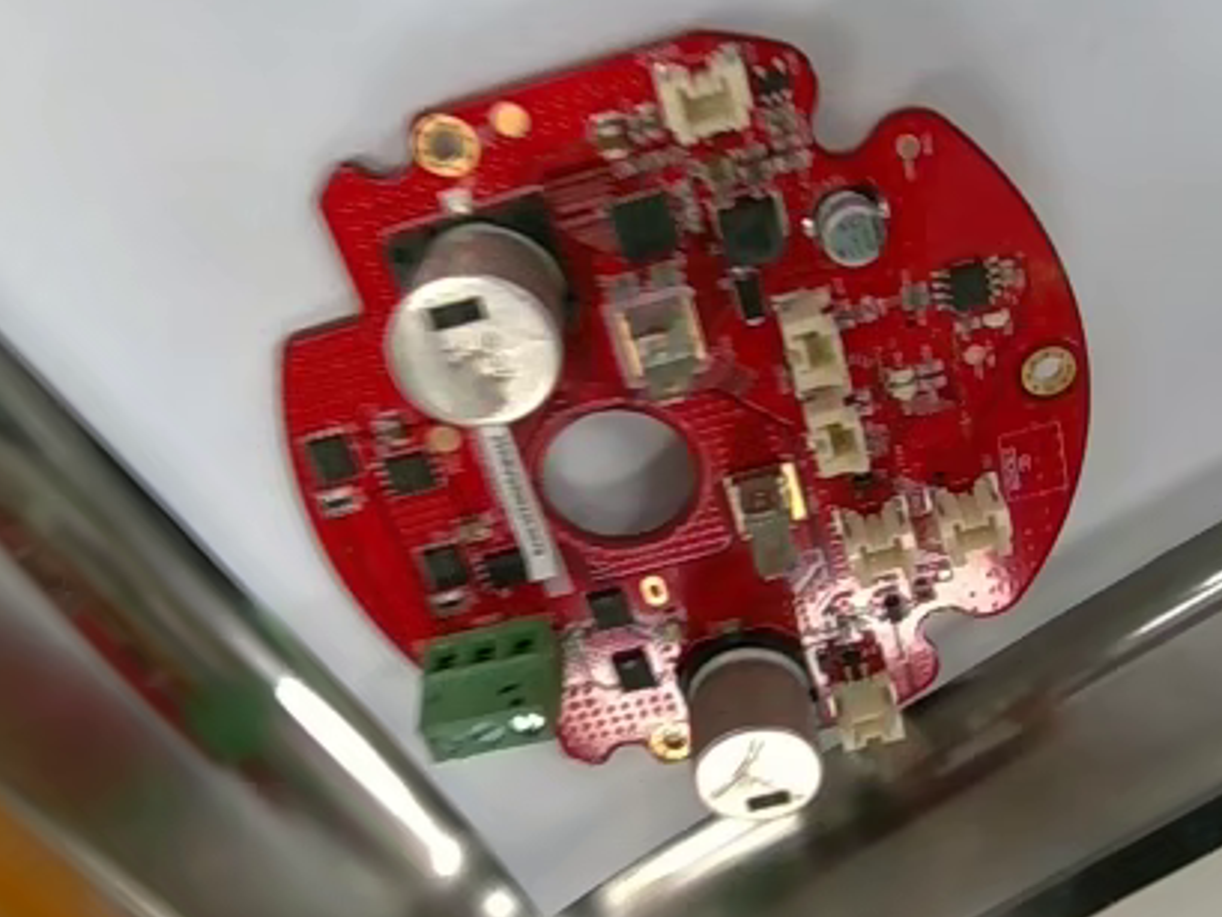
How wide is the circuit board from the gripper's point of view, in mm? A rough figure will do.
Approximately 90 millimetres.

